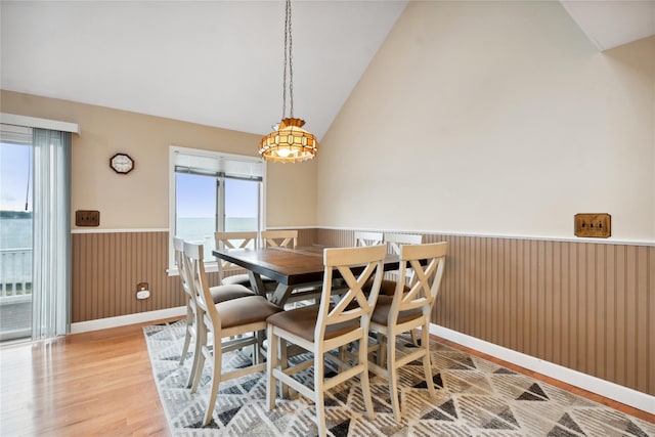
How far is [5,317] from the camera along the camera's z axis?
9.13 feet

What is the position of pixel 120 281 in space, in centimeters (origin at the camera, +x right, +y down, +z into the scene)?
(-224, 69, 317)

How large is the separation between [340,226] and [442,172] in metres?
1.75

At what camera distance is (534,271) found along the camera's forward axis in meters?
2.25

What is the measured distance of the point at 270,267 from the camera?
6.15 feet

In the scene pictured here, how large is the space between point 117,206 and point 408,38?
12.1 feet

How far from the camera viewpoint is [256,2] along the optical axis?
109 inches

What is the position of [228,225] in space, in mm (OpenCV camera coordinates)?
(-1338, 97, 3965)

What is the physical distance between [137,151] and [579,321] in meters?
4.33

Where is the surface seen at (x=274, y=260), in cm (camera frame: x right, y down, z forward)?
(-39, 31, 219)

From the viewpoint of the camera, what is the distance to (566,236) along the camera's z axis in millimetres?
2094

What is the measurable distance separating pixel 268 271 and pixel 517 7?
9.33ft

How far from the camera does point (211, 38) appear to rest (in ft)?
9.49

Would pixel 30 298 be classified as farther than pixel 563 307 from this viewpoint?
Yes

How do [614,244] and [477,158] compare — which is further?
[477,158]

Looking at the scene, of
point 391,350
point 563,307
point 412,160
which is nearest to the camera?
point 391,350

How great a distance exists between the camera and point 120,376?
2.16m

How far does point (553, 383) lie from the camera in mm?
2078

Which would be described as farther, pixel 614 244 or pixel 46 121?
pixel 46 121

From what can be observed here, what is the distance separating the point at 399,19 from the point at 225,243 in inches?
125

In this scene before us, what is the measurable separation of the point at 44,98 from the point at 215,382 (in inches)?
124

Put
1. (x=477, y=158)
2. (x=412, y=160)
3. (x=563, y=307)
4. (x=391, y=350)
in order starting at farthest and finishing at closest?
1. (x=412, y=160)
2. (x=477, y=158)
3. (x=563, y=307)
4. (x=391, y=350)

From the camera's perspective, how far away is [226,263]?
3162 mm
